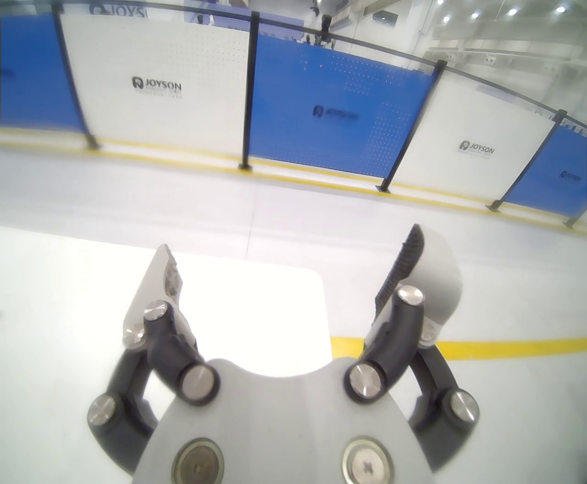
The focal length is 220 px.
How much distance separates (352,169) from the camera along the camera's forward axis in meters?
2.21

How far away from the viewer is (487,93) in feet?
5.71

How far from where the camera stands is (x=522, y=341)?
1183 millimetres

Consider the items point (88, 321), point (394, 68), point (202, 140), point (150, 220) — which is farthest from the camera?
point (202, 140)

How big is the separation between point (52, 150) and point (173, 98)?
4.033 feet

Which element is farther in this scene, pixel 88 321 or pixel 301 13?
pixel 301 13

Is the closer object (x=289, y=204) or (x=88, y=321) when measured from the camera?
(x=88, y=321)

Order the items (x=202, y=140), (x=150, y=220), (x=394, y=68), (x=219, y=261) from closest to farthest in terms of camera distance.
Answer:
1. (x=219, y=261)
2. (x=150, y=220)
3. (x=394, y=68)
4. (x=202, y=140)

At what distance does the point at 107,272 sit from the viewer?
0.41 meters

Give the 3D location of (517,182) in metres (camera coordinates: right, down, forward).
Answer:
(2.525, -0.552, 2.253)

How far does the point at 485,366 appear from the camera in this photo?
1055 mm

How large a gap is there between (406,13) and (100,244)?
2.54 m

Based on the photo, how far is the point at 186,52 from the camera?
5.250 ft

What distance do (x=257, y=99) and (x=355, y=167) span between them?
3.618 ft

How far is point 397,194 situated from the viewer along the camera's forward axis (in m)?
2.20

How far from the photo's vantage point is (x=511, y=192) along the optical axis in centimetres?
233.6

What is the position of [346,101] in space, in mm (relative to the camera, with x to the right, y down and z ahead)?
(488, -1100, 1821)

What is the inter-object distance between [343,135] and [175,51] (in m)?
1.49

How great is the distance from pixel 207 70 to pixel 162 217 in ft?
3.95

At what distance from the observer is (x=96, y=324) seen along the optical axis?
33.9 cm

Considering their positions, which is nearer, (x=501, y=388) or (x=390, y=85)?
(x=501, y=388)

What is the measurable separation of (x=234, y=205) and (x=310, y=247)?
658 millimetres

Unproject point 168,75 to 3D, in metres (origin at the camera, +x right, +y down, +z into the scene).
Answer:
(-0.953, -1.255, 1.697)
